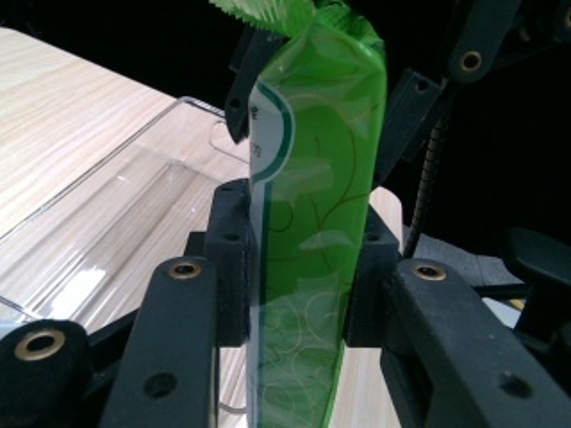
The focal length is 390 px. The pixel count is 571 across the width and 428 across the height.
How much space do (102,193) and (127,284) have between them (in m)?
0.105

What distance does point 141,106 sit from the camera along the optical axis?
0.474 metres

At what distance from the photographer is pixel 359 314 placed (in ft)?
0.289

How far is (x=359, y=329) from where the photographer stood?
89 mm

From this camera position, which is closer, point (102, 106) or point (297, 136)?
point (297, 136)

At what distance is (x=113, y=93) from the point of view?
1.557ft

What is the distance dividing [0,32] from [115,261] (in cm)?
41.8

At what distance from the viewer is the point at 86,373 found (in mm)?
58

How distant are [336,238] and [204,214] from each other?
307 mm

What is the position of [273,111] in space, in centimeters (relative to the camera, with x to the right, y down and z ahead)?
(-0.2, -1.8, 6.8)

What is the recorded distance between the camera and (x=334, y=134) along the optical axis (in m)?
0.069

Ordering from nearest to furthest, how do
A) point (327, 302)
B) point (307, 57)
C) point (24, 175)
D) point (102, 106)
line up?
point (307, 57)
point (327, 302)
point (24, 175)
point (102, 106)

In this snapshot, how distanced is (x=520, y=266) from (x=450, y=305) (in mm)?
403

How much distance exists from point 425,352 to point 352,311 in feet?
0.080

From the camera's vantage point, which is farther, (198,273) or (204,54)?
(204,54)

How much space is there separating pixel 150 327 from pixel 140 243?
279mm

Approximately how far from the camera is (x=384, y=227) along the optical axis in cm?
9.1

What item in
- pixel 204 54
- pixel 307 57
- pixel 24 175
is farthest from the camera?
pixel 204 54

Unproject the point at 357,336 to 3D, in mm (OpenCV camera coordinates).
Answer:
(16, 28, 90)

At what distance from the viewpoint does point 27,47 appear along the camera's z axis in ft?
1.582

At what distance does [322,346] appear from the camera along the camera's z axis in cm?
9.0

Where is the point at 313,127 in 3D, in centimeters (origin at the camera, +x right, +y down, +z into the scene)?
(0.5, -1.5, 6.9)

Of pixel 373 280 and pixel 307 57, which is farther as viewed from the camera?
pixel 373 280
